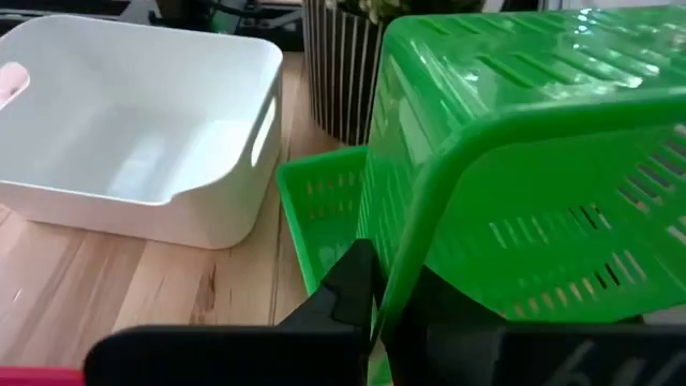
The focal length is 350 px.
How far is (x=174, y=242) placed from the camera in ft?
0.807

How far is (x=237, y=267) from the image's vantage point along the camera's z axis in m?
0.239

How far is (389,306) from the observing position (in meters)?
0.074

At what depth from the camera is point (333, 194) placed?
232mm

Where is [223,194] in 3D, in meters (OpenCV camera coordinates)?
(-0.069, -0.001, 0.196)

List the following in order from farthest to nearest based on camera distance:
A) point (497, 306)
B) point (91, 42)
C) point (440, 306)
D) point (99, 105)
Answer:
point (99, 105)
point (91, 42)
point (497, 306)
point (440, 306)

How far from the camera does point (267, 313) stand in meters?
0.221

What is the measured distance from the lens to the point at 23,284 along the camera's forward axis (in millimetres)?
225

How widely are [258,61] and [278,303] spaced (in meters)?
0.185

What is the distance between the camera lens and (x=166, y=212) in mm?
201

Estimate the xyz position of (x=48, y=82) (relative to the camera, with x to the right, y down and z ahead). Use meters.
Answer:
(-0.232, -0.089, 0.269)

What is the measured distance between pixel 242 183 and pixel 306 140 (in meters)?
0.118

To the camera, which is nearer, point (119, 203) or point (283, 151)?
point (119, 203)

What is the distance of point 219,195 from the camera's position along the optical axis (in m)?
0.194

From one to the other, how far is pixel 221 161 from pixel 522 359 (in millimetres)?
292

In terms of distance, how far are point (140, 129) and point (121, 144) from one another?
22 mm

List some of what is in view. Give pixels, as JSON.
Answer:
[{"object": "green basket", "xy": [536, 161]}]

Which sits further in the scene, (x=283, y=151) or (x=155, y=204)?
(x=283, y=151)
